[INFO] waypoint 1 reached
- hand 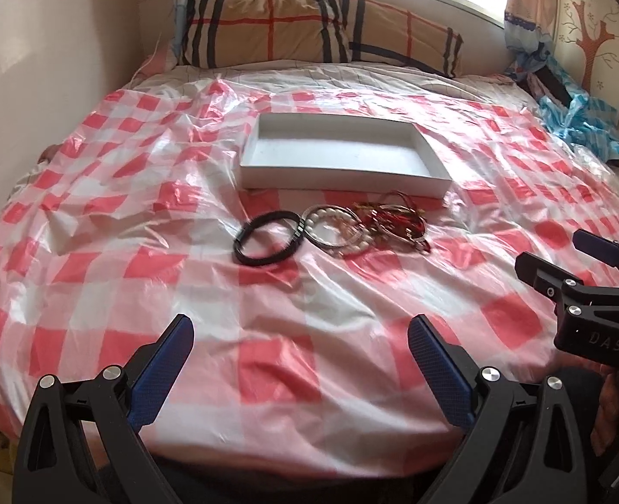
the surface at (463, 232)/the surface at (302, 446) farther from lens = the surface at (463, 232)
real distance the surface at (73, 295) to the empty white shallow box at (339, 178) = 13.3in
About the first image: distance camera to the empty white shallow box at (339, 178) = 12.9in
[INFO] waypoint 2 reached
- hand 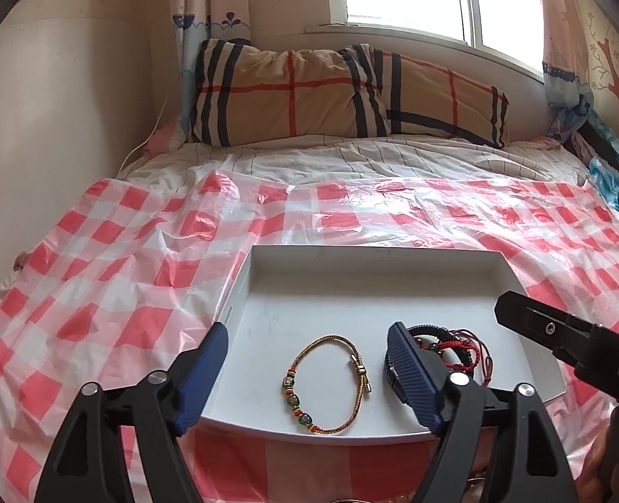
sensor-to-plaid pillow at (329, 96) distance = 26.7in
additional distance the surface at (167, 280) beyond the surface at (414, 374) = 8.1in
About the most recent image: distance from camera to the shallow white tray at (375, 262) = 10.5in
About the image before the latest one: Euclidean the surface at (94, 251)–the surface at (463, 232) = 18.2in
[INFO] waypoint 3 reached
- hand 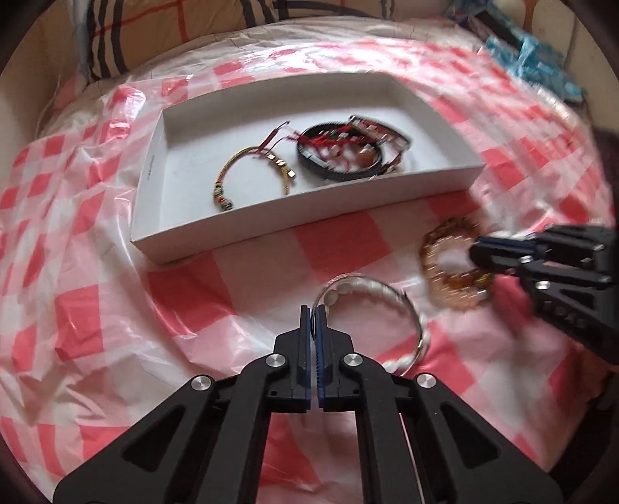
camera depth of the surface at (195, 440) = 1.7in
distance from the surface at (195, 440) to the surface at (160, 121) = 10.8in
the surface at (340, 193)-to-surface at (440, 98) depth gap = 4.0in
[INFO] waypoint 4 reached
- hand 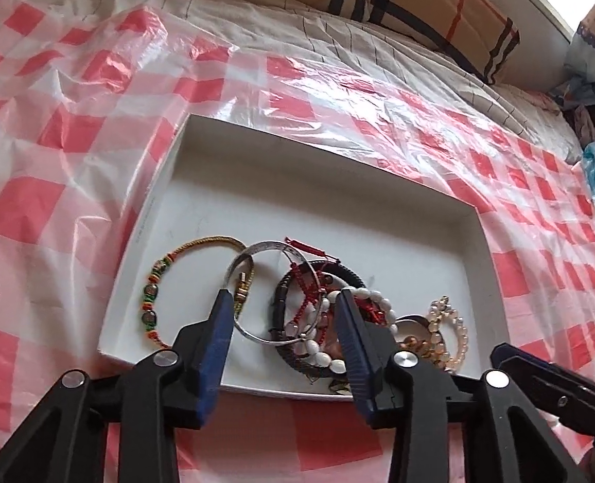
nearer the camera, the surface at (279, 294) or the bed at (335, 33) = the surface at (279, 294)
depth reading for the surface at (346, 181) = 10.6in
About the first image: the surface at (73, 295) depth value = 7.3in
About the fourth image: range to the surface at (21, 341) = 4.5in
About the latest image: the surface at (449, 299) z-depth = 10.2in
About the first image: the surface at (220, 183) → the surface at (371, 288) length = 9.3in
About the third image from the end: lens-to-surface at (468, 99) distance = 27.2in
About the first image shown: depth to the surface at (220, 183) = 13.0in
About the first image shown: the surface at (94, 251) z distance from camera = 9.3in
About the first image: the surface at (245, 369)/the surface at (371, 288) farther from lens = the surface at (371, 288)
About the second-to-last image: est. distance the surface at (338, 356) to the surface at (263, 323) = 2.6in
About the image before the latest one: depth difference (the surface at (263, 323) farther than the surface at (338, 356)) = 2.2in
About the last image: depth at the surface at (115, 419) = 2.5in
